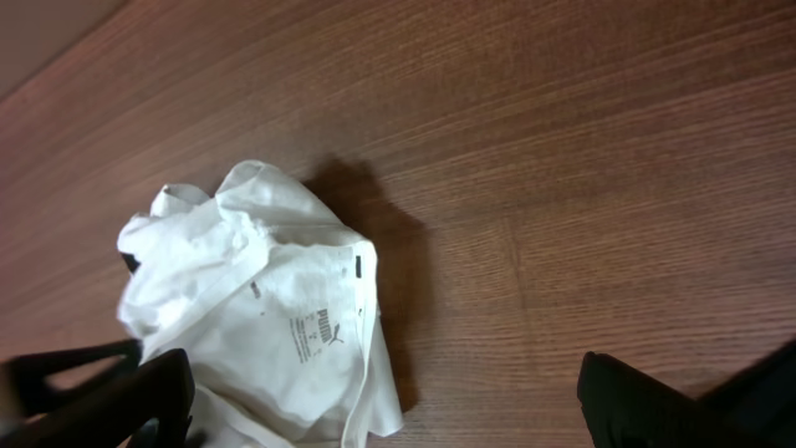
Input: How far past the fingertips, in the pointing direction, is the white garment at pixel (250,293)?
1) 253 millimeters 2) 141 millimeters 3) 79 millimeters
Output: 2) 141 millimeters
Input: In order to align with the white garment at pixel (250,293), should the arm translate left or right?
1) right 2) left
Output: 2) left
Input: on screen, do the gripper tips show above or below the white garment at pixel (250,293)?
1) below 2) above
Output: 1) below
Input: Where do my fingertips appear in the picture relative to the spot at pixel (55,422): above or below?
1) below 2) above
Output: 2) above
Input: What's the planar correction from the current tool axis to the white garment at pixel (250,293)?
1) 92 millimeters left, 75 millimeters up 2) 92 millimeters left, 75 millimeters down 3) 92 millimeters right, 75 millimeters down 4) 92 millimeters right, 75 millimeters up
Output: 2) 92 millimeters left, 75 millimeters down
